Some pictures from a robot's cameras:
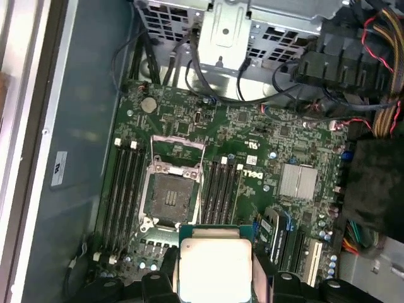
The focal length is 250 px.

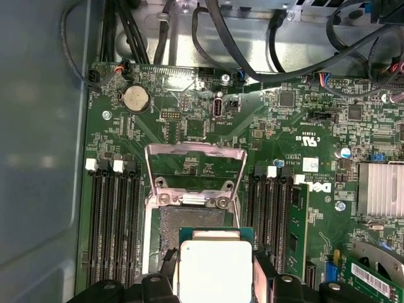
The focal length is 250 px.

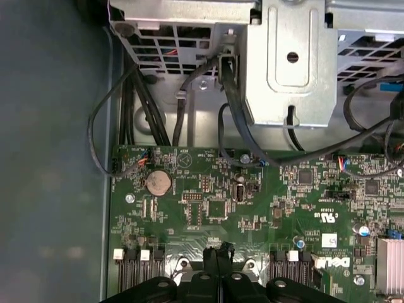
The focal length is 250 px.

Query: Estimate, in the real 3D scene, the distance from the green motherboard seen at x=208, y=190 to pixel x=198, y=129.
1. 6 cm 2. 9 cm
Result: 1
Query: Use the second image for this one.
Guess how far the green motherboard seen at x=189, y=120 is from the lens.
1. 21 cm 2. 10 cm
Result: 1
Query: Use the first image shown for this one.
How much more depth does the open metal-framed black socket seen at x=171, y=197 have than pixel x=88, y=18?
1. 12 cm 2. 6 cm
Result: 1
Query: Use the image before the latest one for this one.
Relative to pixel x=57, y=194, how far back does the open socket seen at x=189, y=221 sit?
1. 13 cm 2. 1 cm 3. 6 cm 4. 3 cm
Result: 4
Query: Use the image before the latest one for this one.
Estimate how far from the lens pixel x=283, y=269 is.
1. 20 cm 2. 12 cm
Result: 1
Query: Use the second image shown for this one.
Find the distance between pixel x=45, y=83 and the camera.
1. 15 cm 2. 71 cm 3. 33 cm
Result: 1
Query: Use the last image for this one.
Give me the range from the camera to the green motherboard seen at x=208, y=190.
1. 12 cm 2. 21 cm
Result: 2
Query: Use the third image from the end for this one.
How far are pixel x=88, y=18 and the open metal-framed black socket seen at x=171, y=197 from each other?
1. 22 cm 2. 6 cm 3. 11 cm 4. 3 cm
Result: 1
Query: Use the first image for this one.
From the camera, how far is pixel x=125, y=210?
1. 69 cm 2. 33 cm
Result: 2
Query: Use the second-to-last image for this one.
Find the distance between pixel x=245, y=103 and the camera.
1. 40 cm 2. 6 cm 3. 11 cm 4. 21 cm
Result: 4
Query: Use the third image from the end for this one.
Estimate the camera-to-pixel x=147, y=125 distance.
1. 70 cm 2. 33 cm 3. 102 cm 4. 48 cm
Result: 2
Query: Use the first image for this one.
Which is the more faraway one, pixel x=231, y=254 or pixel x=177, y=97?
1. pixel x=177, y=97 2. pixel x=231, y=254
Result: 1
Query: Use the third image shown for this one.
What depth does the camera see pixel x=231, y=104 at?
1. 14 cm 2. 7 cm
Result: 1
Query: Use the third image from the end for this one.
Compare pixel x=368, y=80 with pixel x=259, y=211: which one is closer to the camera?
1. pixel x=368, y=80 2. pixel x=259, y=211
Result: 1
